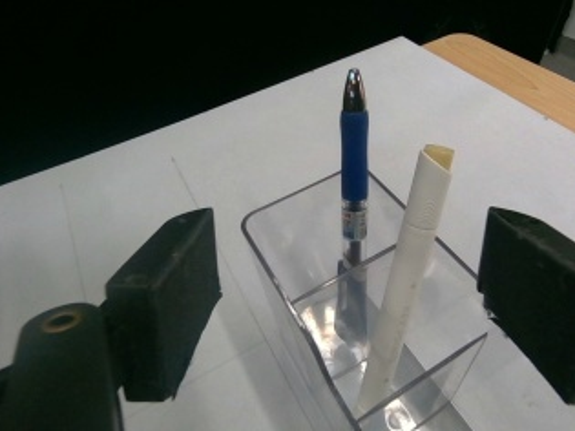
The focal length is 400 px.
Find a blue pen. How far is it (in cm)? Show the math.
Location: (349, 311)
Opposite edges: (351, 342), (355, 68)
Size in the image = √((355 - 351)² + (342 - 68)²) = 274 px
True size ≈ 11.0 cm
Depth = focal length · true size / size in the image = 400 · 11.0 / 274 = 16.1 cm
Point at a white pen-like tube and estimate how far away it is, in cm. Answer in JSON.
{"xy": [435, 156], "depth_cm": 13.3}
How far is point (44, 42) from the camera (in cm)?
59.4
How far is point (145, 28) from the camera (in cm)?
67.5
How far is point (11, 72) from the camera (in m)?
0.587
